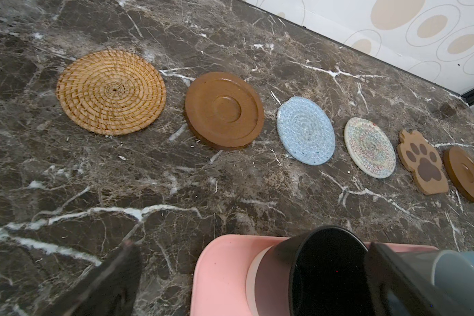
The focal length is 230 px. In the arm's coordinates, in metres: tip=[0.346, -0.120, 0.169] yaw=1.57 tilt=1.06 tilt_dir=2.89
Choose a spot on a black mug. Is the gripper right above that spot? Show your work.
Black mug: pixel (326, 276)
Spot straight below the gripper: (185, 269)
Gap right in the image: about 0.124 m
Gap up in the image: about -0.007 m
Image right, in the arm's axes = (cos(yaw), sin(yaw)) = (cos(1.57), sin(1.57)) = (0.001, 1.000)
Image up, in the arm's axes = (-sin(yaw), cos(yaw)) = (-1.000, 0.001)
Move = gap right * image right + gap up * image up = 0.124 * (0.001, 1.000) + (-0.007) * (-1.000, 0.001) = (0.007, 0.124) m
Target = tip + move = (0.346, -0.120) + (0.007, 0.124) = (0.353, 0.004) m
Length of the move = sqrt(0.007^2 + 0.124^2) = 0.124 m
Lined up (within 0.02 m)? 0.124 >= 0.02, so no
